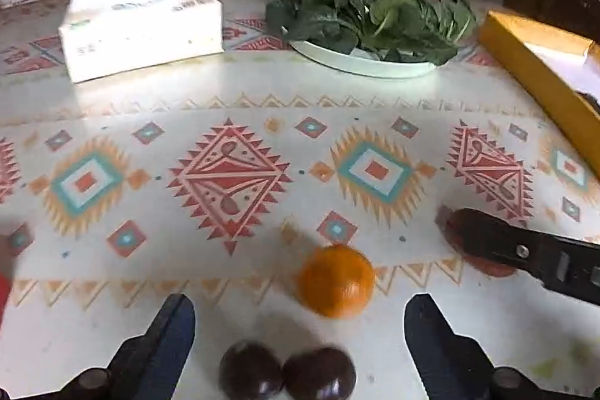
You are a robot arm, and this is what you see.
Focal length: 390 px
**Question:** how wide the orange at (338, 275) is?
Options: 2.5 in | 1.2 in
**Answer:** 1.2 in

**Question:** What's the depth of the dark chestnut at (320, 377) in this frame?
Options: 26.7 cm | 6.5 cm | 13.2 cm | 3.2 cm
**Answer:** 13.2 cm

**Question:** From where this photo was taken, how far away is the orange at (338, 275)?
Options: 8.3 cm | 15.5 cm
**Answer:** 15.5 cm

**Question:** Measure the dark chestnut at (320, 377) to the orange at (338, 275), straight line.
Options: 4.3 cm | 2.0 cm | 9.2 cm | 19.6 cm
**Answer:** 4.3 cm

